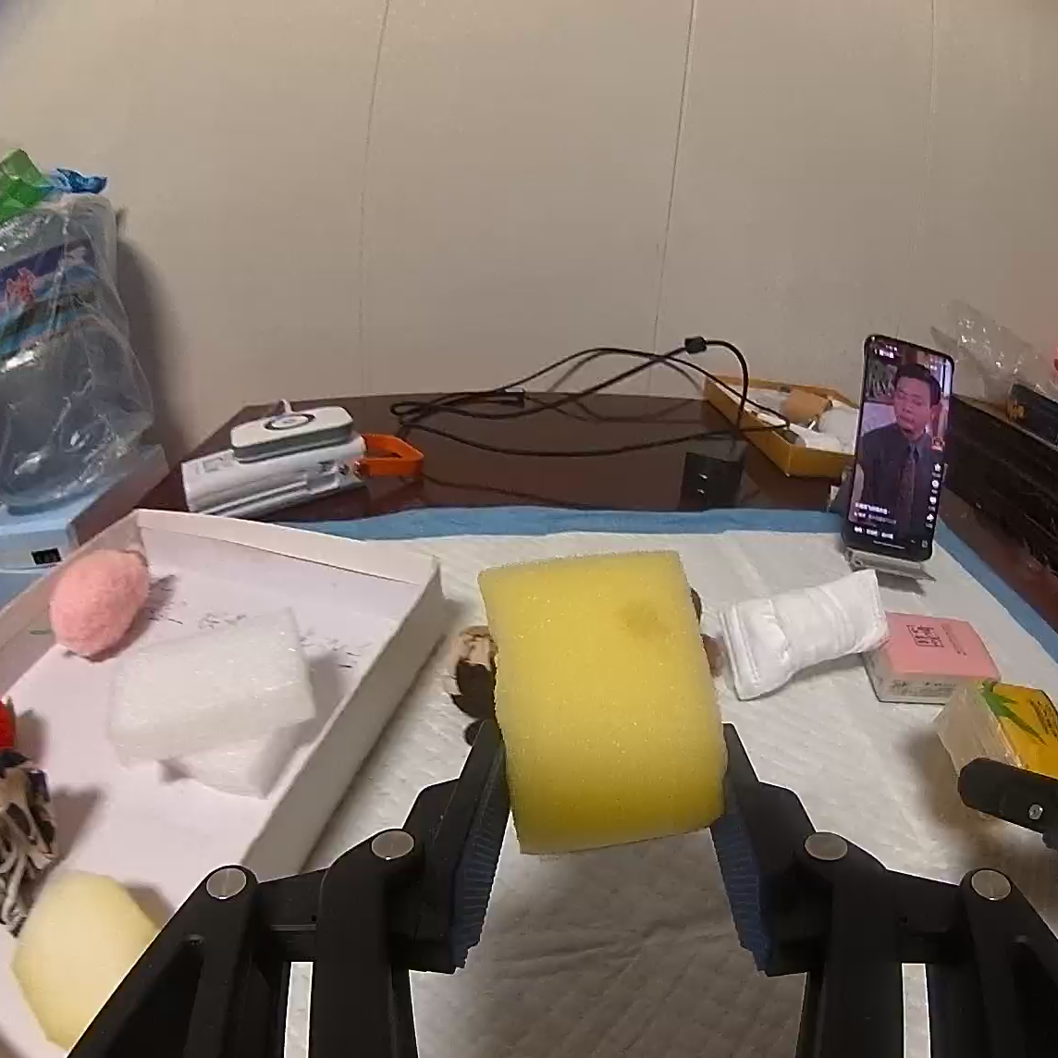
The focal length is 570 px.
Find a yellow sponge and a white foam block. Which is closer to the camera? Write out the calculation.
Yellow sponge: at (604, 691), depth ≈ 10.2 cm
White foam block: at (224, 686), depth ≈ 17.6 cm
Comparison: 10.2 < 17.6
Closer to the camera: yellow sponge
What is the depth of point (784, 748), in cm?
23.7
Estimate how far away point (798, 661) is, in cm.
25.0
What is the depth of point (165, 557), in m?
0.297
